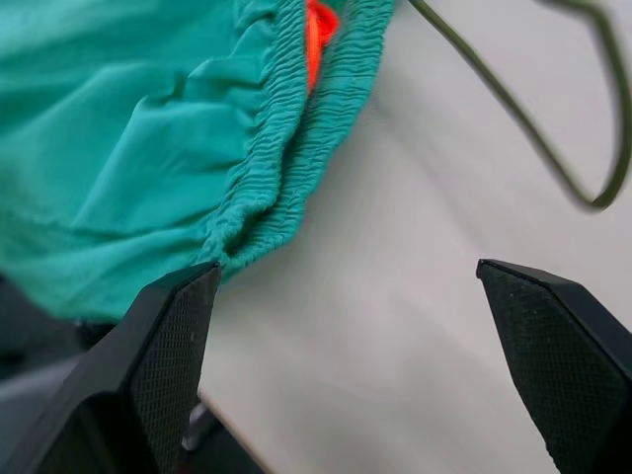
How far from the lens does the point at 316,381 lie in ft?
0.50

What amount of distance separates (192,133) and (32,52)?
81mm

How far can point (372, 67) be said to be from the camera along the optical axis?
147 millimetres

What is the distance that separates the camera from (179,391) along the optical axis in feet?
0.24

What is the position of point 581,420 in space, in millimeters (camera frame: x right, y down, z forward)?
(46, 31, 66)

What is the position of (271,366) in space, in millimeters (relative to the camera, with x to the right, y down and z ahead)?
(-16, 51, 152)

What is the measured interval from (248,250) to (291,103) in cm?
5.0

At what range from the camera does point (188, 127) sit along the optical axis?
5.23 inches

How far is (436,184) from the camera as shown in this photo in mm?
195

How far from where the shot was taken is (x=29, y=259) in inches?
5.49

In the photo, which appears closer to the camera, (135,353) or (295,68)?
(135,353)

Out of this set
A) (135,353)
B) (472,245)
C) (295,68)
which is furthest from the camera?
(472,245)

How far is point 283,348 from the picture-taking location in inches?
6.10

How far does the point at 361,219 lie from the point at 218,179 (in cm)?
7.3

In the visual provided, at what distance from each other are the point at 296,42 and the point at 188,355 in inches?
4.23

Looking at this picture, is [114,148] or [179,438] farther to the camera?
[114,148]

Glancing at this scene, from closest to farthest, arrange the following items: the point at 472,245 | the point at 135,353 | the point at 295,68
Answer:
the point at 135,353 < the point at 295,68 < the point at 472,245

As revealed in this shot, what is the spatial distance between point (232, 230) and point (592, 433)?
97 mm

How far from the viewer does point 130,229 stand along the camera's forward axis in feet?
0.43

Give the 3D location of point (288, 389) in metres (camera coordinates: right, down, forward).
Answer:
(-0.009, 0.059, 0.151)

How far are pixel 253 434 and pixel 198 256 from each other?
72mm

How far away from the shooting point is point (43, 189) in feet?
0.46

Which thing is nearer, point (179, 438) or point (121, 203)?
point (179, 438)
